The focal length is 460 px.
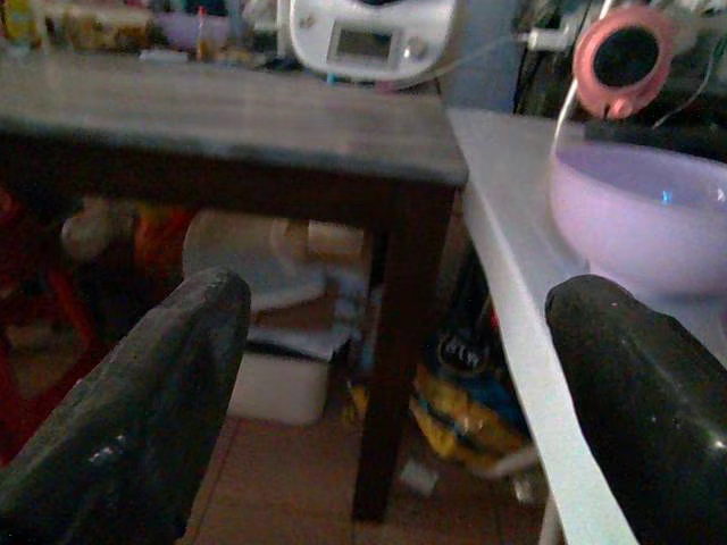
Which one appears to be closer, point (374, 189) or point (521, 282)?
point (521, 282)

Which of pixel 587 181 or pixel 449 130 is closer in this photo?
pixel 587 181

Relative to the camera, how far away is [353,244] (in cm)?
104.4

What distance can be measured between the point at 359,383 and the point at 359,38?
671mm

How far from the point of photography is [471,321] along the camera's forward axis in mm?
1003

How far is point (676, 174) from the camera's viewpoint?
12.26 inches

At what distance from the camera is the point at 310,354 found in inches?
35.03

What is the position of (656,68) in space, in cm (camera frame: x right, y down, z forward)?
(41.3, -27.7, 65.6)

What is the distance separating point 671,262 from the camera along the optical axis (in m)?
0.23

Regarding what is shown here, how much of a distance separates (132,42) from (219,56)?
15.4cm

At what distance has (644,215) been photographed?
8.91 inches

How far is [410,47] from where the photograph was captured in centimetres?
77.9

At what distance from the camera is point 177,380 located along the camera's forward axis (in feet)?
0.22

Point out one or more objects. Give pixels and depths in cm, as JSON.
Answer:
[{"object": "lilac bowl", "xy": [642, 209], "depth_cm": 22.6}]

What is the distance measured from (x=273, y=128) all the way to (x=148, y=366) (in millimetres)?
487

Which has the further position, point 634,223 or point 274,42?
point 274,42

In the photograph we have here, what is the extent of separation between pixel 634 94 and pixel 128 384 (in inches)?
31.40

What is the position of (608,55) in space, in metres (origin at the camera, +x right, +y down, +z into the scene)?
(0.347, -0.298, 0.658)
